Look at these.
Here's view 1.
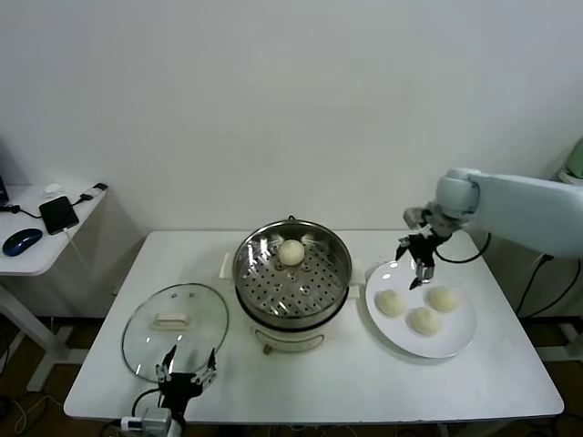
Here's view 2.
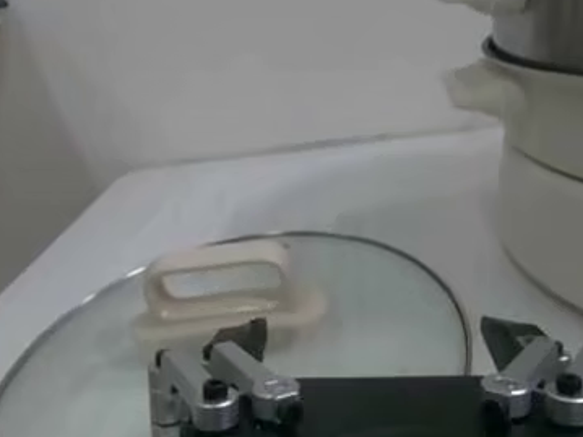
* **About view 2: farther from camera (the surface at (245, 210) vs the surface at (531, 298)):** the surface at (245, 210)
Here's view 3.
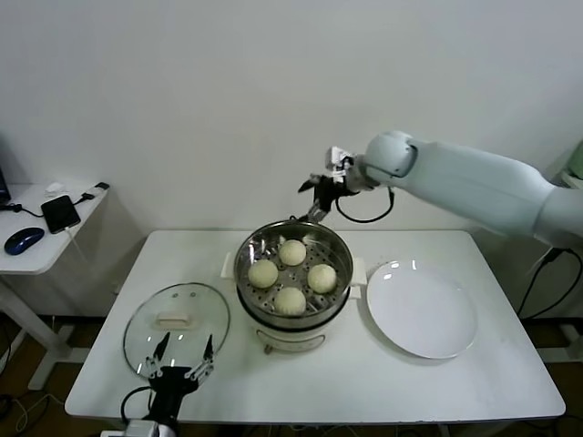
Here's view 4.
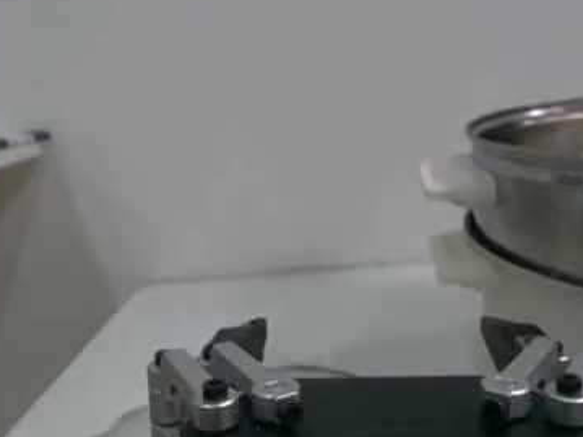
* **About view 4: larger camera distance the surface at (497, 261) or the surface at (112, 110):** the surface at (112, 110)
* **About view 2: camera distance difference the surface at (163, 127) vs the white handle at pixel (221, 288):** 32.6 cm
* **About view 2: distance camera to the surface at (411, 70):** 61.6 cm
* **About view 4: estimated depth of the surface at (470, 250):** 37.0 cm
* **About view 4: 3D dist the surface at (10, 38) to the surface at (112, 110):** 14.7 cm
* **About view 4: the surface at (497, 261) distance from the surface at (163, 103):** 48.8 cm
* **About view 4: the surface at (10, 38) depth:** 68.2 cm
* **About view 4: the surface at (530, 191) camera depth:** 29.7 cm
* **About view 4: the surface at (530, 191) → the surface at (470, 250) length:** 8.3 cm
